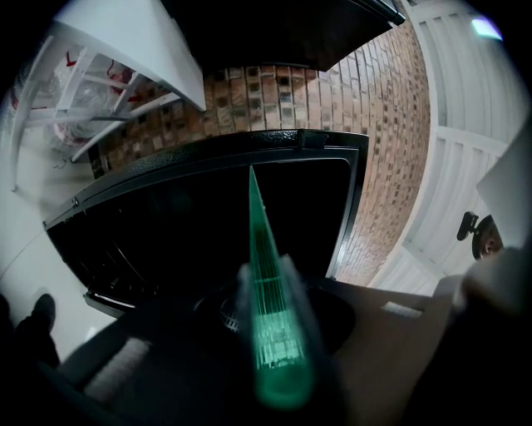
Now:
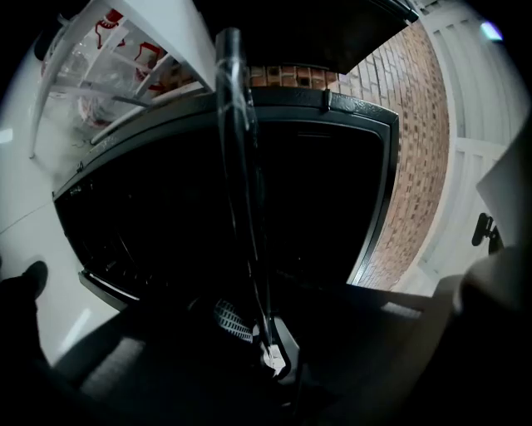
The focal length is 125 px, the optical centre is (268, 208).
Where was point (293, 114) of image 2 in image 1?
[269, 157]
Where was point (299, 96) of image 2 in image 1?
[275, 138]
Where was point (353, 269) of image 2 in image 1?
[331, 263]
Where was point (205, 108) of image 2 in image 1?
[191, 157]
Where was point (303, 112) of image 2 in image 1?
[278, 154]
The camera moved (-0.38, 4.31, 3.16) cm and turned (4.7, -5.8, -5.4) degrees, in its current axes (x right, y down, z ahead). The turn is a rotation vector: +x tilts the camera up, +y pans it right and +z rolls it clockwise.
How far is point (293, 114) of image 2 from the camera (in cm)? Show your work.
In image 1: (269, 157)
Lens distortion: too large to triangulate
Estimated depth ≈ 9.7 cm
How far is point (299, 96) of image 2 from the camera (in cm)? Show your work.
In image 1: (275, 138)
Lens distortion: too large to triangulate
Estimated depth ≈ 8.9 cm
